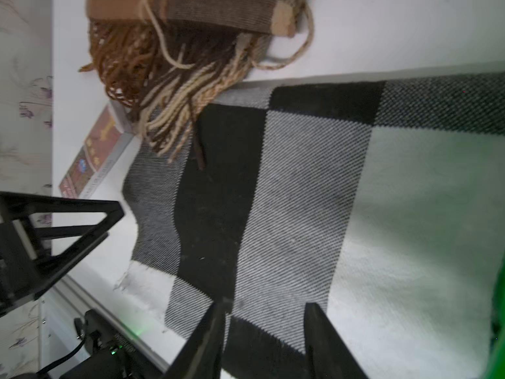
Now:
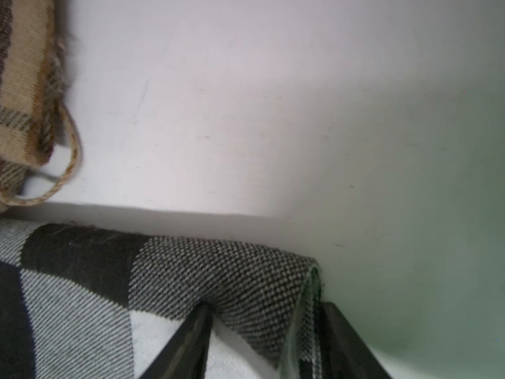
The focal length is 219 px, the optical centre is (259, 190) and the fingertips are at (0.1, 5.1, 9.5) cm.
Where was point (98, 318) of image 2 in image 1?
[333, 141]
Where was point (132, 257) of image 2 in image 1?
[382, 85]
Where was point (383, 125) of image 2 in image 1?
out of view
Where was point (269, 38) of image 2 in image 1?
out of view
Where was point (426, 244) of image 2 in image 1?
out of view
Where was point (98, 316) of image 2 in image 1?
[334, 139]
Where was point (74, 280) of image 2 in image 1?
[314, 115]
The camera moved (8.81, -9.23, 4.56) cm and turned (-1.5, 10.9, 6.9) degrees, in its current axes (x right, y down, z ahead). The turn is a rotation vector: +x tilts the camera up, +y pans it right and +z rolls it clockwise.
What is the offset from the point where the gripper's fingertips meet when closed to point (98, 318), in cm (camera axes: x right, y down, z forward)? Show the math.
Same point in image 1: (333, 141)
Lens distortion: small
Corrected for the turn = (333, 141) rotated by (1.5, -10.9, -6.9) degrees = (283, 131)
Parallax in y = 131 − 318 = -187 px
Pixels from centre = 131 − 190 = -59 px
Depth = (focal length × move down − pixels from centre × move ahead) / parallax = (219 × (-9.23) − (-59) × 4.56) / (-187) = (-2021.37 − (-269.04)) / (-187) = -1752.33 / (-187) = 9.4 cm
Right of the camera ≈ -6.9 cm
Down from the camera ≈ 5.1 cm
From the fingertips = (right, down, depth) − fingertips = (-6.9, 5.1, 9.4) − (0.1, 5.1, 9.5) = (-7.0, 0.0, -0.1) cm
Between the fingers? no
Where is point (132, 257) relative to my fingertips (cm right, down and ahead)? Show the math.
Same point in image 1: (382, 85)
Lens distortion: small
Corrected for the turn = (382, 85) rotated by (1.5, -10.9, -6.9) degrees = (321, 75)
Parallax in x = 321 − 132 = 189 px
Pixels from centre = 321 − 259 = 62 px
Depth = (focal length × move right − pixels from centre × move ahead) / parallax = (219 × 8.81 − 62 × 4.56) / 189 = (1929.39 − 282.72) / 189 = 1646.67 / 189 = 8.7 cm
Right of the camera ≈ -5.1 cm
Down from the camera ≈ 2.5 cm
From the fingertips = (right, down, depth) − fingertips = (-5.1, 2.5, 8.7) − (0.1, 5.1, 9.5) = (-5.2, -2.6, -0.8) cm
Between the fingers? no
